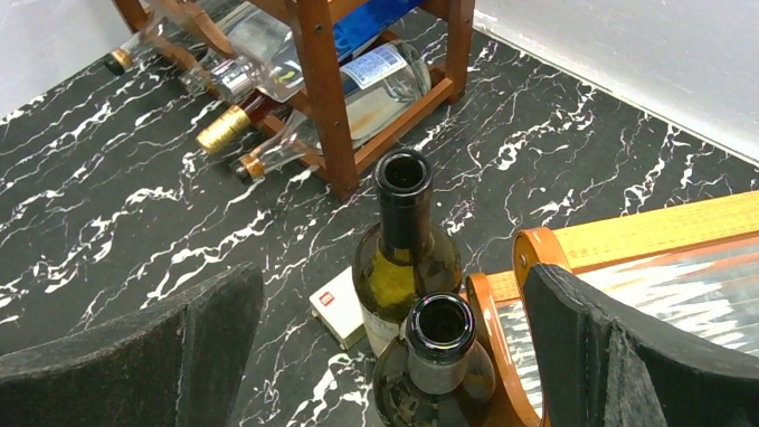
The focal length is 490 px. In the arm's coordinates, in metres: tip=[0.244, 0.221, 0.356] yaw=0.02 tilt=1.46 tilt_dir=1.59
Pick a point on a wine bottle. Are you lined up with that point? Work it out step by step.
Wine bottle: pixel (435, 378)
Going straight down, the gripper lands at: (404, 342)
Error right in the picture ≈ 0.013 m
Error up in the picture ≈ -0.008 m
Picture right, in the arm's axes = (cos(yaw), sin(yaw)) = (cos(0.02), sin(0.02)) = (1.000, 0.020)
Picture up, in the arm's axes = (-sin(yaw), cos(yaw)) = (-0.020, 1.000)
Move = error right × picture right + error up × picture up = 0.013 × (1.000, 0.020) + (-0.008) × (-0.020, 1.000) = (0.013, -0.008) m
New position = tip + move = (0.244, 0.221) + (0.013, -0.008) = (0.257, 0.213) m
Distance to move = √(0.013² + (-0.008)²) = 0.015 m
Lined up (within 0.02 m)? 0.015 < 0.02, so yes
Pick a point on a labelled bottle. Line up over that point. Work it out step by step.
Labelled bottle: pixel (405, 267)
Going straight down, the gripper lands at: (404, 342)
Error right in the picture ≈ -0.002 m
Error up in the picture ≈ 0.066 m
Picture right, in the arm's axes = (cos(yaw), sin(yaw)) = (cos(0.02), sin(0.02)) = (1.000, 0.020)
Picture up, in the arm's axes = (-sin(yaw), cos(yaw)) = (-0.020, 1.000)
Move = error right × picture right + error up × picture up = -0.002 × (1.000, 0.020) + 0.066 × (-0.020, 1.000) = (-0.003, 0.066) m
New position = tip + move = (0.244, 0.221) + (-0.003, 0.066) = (0.241, 0.287) m
Distance to move = √((-0.003)² + 0.066²) = 0.066 m
Lined up before moving (within 0.02 m)? 0.066 ≥ 0.02, so no
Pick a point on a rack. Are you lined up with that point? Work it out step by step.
Rack: pixel (306, 5)
Going straight down, the gripper lands at: (404, 342)
Error right in the picture ≈ -0.072 m
Error up in the picture ≈ 0.255 m
Picture right, in the arm's axes = (cos(yaw), sin(yaw)) = (cos(0.02), sin(0.02)) = (1.000, 0.020)
Picture up, in the arm's axes = (-sin(yaw), cos(yaw)) = (-0.020, 1.000)
Move = error right × picture right + error up × picture up = -0.072 × (1.000, 0.020) + 0.255 × (-0.020, 1.000) = (-0.077, 0.254) m
New position = tip + move = (0.244, 0.221) + (-0.077, 0.254) = (0.167, 0.475) m
Distance to move = √((-0.077)² + 0.254²) = 0.265 m
Lined up (within 0.02 m)? 0.265 ≥ 0.02, so no
